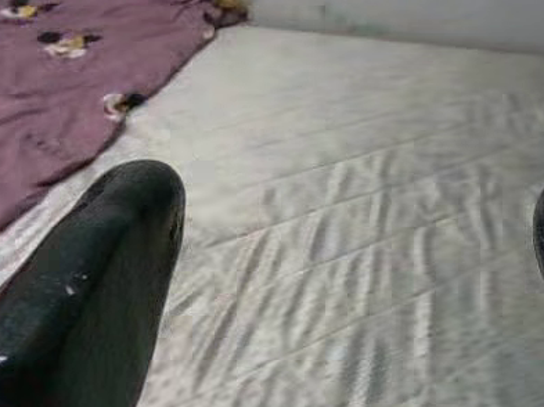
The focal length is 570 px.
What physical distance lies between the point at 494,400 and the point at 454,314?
10.6 cm

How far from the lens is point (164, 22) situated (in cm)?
131.4

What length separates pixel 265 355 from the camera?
0.565 m

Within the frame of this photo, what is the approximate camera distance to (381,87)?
1090 mm

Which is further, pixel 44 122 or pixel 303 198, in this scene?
pixel 44 122

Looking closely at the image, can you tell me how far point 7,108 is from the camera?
974 millimetres

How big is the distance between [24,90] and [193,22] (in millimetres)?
438

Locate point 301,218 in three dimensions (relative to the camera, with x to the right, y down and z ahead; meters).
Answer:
(0.039, 0.018, 0.748)

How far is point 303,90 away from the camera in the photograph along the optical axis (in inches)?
42.66

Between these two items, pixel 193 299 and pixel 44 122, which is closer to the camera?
pixel 193 299

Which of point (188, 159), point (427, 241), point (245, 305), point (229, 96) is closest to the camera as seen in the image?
point (245, 305)

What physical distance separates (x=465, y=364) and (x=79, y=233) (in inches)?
21.28

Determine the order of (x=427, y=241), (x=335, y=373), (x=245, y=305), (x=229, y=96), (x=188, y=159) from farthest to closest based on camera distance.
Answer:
1. (x=229, y=96)
2. (x=188, y=159)
3. (x=427, y=241)
4. (x=245, y=305)
5. (x=335, y=373)

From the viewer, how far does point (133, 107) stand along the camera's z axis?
1022mm

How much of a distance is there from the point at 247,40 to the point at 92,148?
56.7 cm

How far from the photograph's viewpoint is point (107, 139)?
0.914 m

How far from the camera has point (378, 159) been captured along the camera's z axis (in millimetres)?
867

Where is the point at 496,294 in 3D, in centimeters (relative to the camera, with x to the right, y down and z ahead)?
(25.3, 10.3, 62.6)

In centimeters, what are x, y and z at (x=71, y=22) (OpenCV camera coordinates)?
(-45.2, -41.0, 129.7)

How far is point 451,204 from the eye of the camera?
76.8 cm

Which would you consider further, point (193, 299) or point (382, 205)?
point (382, 205)

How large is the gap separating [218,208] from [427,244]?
27.8cm

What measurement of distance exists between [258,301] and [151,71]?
2.127ft
